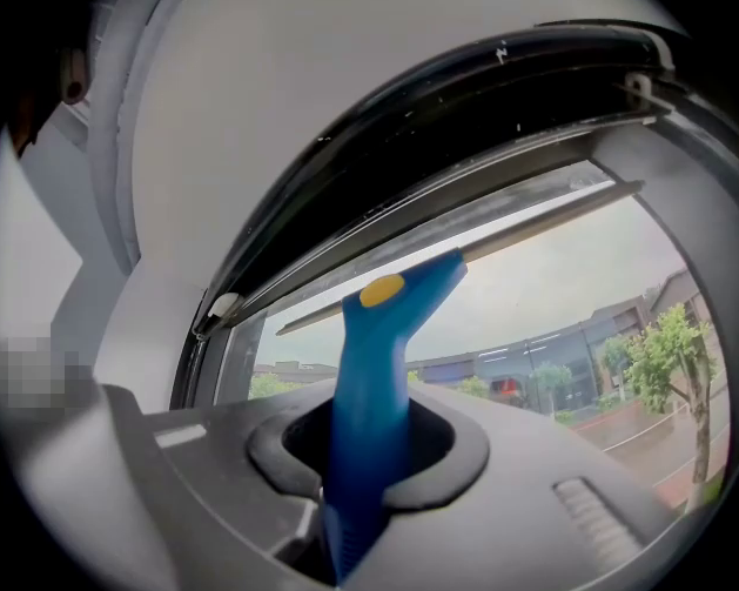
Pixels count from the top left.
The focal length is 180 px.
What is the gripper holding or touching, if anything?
A blue squeegee's handle
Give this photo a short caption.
Blue squeegee by a window
Depth of the handle seen at (367, 383) from the viewer? Reply in plain English.
Estimated at 0.071 m.
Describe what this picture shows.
A fisheye view shows a blue squeegee with a yellow oval on it, held upright in front of a window that looks out on trees, a road and buildings under a cloudy sky.
